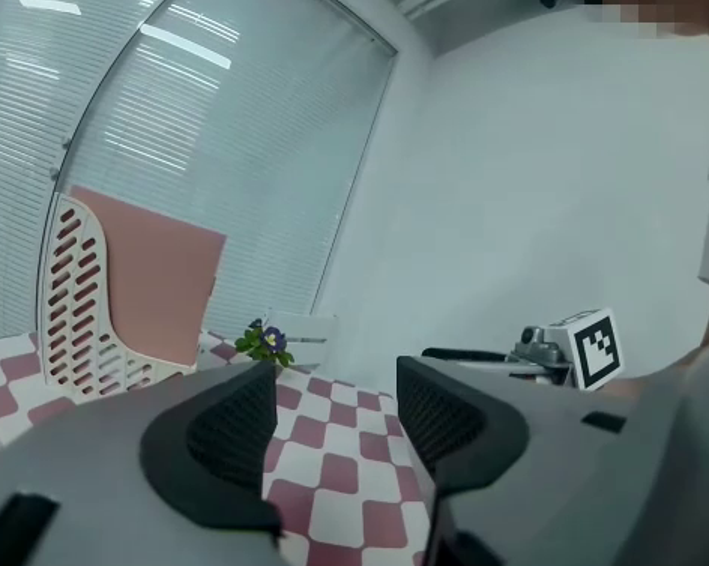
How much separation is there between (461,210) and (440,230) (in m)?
0.115

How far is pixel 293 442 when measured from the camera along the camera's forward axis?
0.368m

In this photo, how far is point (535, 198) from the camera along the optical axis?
613 millimetres

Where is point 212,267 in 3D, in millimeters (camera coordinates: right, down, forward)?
(-191, -17, 273)

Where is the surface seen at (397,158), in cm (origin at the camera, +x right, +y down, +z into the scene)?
(23.2, -64.6, 106.8)

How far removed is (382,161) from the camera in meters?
1.020

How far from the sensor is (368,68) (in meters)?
0.872

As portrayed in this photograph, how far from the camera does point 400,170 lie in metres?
1.095

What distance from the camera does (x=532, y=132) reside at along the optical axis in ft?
2.047

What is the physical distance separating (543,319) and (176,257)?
0.834m

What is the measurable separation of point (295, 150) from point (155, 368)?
85.7 centimetres

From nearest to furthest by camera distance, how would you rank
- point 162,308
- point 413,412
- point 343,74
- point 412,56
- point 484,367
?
1. point 413,412
2. point 484,367
3. point 162,308
4. point 343,74
5. point 412,56

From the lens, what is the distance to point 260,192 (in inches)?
30.18

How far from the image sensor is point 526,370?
0.572 ft

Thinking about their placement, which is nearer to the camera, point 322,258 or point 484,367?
point 484,367

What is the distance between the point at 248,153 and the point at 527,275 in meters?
1.032

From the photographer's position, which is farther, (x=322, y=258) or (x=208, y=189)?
(x=322, y=258)

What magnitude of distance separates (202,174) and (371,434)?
0.918 meters

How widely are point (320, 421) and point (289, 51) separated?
4.272ft

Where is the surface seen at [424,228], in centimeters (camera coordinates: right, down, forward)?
(30.4, -22.9, 94.3)

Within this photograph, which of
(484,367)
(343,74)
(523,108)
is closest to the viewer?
(484,367)

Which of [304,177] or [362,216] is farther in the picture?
[362,216]

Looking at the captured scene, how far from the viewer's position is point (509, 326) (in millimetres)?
623
